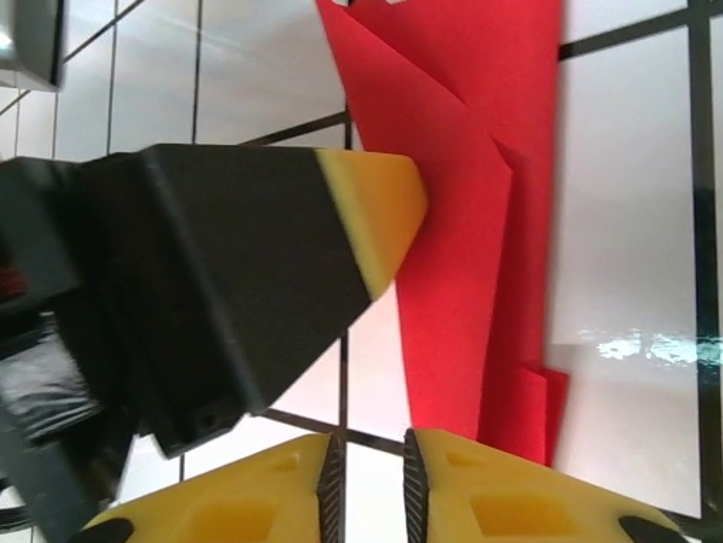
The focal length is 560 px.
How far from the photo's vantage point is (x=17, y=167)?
92 millimetres

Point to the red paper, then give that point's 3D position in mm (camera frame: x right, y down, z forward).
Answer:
(475, 191), at (29, -20, 141)

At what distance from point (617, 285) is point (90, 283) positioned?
106mm

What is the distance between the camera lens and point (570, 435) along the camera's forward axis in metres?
0.12

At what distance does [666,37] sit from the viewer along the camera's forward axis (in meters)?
0.11

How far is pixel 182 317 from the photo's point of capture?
114 mm

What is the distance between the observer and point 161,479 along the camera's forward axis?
0.845 feet

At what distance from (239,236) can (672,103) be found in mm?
92

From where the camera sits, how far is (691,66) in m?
0.11

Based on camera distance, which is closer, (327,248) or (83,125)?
(327,248)

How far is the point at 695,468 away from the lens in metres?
0.11

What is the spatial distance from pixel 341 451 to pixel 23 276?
11.1cm

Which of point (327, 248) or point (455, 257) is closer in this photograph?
point (327, 248)

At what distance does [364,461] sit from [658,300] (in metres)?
0.10

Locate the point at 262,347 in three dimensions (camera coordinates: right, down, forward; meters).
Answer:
(-0.020, 0.015, 0.115)

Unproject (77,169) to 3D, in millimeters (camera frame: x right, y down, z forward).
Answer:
(-58, -21, 113)

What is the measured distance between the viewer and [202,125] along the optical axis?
24.5cm

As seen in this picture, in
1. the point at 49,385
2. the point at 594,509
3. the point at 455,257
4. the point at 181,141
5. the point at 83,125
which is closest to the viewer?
the point at 594,509
